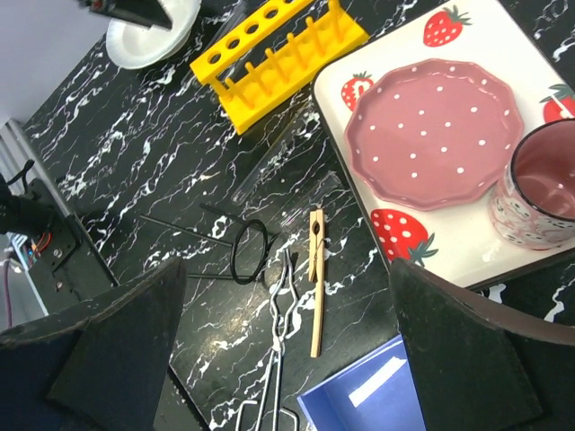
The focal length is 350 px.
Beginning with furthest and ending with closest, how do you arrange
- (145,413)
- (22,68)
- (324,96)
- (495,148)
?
(22,68) > (324,96) > (495,148) > (145,413)

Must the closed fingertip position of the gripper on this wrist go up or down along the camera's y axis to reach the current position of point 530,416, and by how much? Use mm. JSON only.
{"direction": "down", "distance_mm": 18}

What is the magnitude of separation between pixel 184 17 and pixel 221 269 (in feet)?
1.53

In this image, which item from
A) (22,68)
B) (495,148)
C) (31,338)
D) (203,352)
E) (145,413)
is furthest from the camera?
(22,68)

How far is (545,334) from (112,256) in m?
0.60

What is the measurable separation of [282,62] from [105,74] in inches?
15.50

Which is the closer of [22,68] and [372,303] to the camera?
[372,303]

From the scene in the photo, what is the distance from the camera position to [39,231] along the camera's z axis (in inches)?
23.56

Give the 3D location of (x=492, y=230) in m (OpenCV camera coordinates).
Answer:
(0.220, 0.012, 0.381)

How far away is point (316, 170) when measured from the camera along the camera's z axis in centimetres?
47.9

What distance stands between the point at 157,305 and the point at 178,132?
1.707 feet

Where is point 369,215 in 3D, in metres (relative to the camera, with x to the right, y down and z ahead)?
(0.095, -0.005, 0.424)

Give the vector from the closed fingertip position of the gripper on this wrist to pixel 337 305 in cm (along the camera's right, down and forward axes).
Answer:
(5.7, 8.4, 27.2)

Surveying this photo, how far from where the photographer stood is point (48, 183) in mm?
657

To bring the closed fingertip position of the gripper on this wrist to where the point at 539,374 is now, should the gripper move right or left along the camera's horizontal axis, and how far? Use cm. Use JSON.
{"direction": "right", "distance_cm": 4.5}

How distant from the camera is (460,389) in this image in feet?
0.29

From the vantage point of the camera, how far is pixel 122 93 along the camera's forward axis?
66.0 centimetres

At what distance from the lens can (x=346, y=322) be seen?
1.355 feet

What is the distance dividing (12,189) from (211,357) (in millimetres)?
557

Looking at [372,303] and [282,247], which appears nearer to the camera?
[372,303]

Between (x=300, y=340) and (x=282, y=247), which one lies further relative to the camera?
(x=282, y=247)

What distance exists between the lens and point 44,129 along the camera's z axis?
71.4cm

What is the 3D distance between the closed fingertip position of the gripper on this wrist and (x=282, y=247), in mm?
318

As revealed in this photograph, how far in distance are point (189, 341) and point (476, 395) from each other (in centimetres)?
45.3

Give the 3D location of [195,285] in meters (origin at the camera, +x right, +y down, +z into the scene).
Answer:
(-0.135, 0.094, 0.496)

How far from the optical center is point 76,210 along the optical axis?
61.8 cm

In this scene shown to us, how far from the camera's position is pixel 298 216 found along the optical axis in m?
0.47
